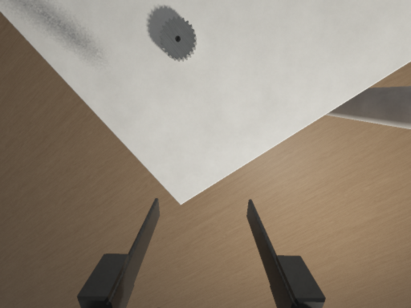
Prompt: Is the spot at (87, 141) or is the spot at (326, 212) the farther one from the camera?
(A) the spot at (87, 141)
(B) the spot at (326, 212)
Response: B

Prompt: Looking at this photo, is the spot at (55, 153) or the gear at (174, 34) farther from where the picture was taken?
(A) the gear at (174, 34)
(B) the spot at (55, 153)
Response: B

Prompt: Depth reading at the spot at (344, 39)?
(A) 5.1 in
(B) 8.5 in
Response: B

Prompt: How much deeper does the spot at (209, 228) sit in the image than the spot at (282, 36)?
(A) 21.3 in
(B) 46.8 in
Response: B

Prompt: Distance from the gear at (174, 34) to the spot at (344, 39)?
(A) 8.9 in
(B) 2.9 in
(C) 1.7 in
(D) 5.1 in
Response: A

Prompt: Give me the depth of the spot at (284, 204).
(A) 51.4 in
(B) 18.9 in
(C) 11.5 in
(D) 31.2 in
Response: A

